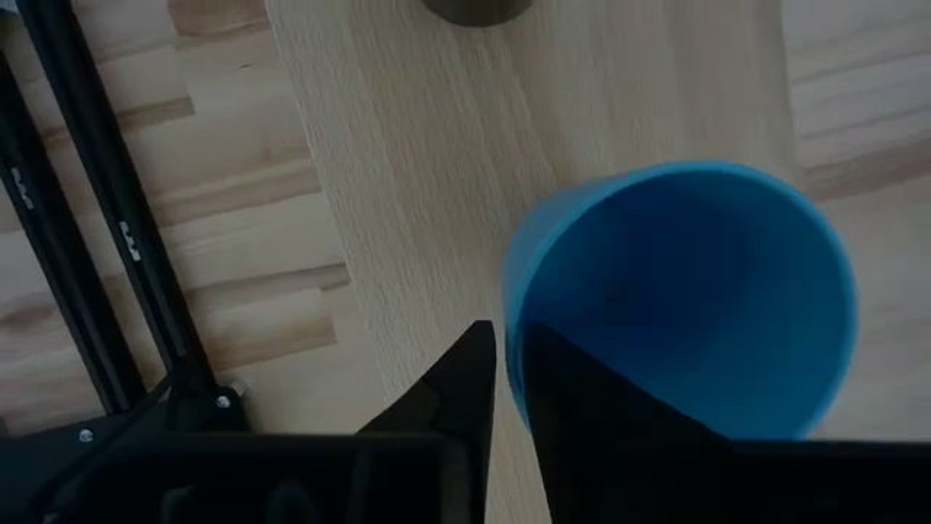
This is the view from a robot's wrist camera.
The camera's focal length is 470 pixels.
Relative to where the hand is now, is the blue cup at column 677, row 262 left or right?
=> Right, judging by the image.
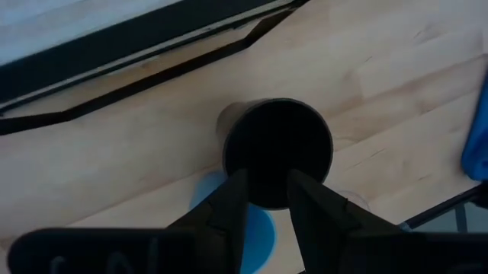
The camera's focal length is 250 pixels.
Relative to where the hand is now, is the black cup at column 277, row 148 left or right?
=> Right, judging by the image.
